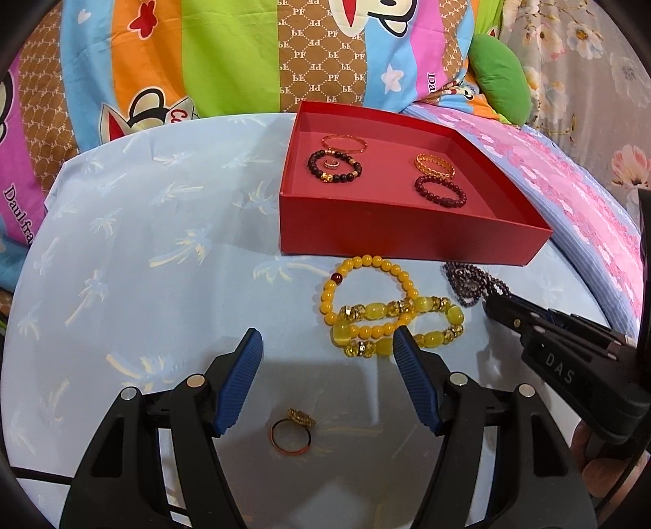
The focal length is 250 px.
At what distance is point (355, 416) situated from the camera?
0.360 feet

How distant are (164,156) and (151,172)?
0.036 m

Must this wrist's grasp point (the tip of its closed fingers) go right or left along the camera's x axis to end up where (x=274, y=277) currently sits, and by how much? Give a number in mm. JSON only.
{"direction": "left", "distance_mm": 33}

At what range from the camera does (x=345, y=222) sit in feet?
0.491

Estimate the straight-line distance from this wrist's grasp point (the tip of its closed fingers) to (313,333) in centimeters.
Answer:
1.1

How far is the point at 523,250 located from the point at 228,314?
0.802ft

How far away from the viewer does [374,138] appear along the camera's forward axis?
0.327 m

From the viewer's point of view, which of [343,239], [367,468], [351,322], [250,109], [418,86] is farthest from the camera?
[418,86]

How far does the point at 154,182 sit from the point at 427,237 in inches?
10.88

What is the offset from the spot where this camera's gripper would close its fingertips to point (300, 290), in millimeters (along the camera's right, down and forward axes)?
(-16, -19, 25)

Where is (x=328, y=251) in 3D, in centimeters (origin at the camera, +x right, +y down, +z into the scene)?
(0.2, -0.9, 17.1)

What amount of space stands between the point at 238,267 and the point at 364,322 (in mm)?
89

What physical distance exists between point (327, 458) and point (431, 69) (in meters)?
0.618

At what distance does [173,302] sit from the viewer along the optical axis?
0.138 metres

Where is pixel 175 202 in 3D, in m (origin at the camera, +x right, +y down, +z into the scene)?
(-0.140, -0.057, 0.199)

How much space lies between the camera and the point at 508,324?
5.14 inches

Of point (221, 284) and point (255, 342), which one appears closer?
point (255, 342)

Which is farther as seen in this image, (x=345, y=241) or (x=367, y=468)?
(x=345, y=241)

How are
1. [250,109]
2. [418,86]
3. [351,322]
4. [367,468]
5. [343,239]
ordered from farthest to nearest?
[418,86]
[250,109]
[343,239]
[351,322]
[367,468]

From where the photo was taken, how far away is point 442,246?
0.170 meters

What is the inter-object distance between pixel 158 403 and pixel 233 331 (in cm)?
7.1

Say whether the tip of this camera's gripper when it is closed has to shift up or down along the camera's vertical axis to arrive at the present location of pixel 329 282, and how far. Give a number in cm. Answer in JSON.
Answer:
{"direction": "up", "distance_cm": 2.4}

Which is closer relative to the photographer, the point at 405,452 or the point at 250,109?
the point at 405,452

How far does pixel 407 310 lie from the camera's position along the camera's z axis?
5.76 inches

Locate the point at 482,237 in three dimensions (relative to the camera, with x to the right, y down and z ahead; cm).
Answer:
(11.8, -2.0, 16.1)

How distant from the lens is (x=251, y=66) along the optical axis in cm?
26.2

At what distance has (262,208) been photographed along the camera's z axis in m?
0.201
